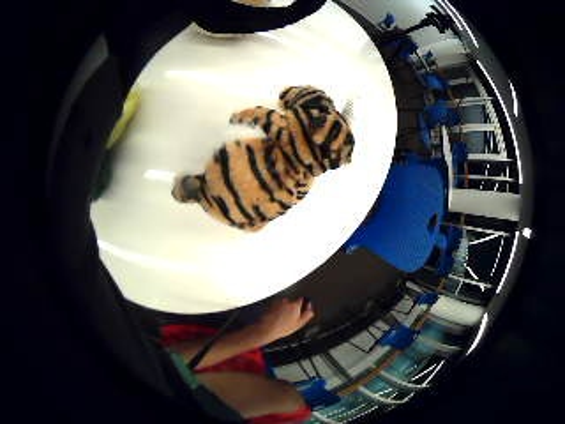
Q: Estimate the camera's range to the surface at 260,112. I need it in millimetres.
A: Somewhere near 78mm.
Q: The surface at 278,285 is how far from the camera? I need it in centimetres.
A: Looks like 17.8cm.
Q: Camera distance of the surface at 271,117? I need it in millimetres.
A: The depth is 78mm.
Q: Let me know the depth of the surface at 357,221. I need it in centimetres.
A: I'd estimate 23.0cm.
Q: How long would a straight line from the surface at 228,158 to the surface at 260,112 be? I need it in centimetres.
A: About 4.0cm.
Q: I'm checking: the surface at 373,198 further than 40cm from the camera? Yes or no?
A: No.
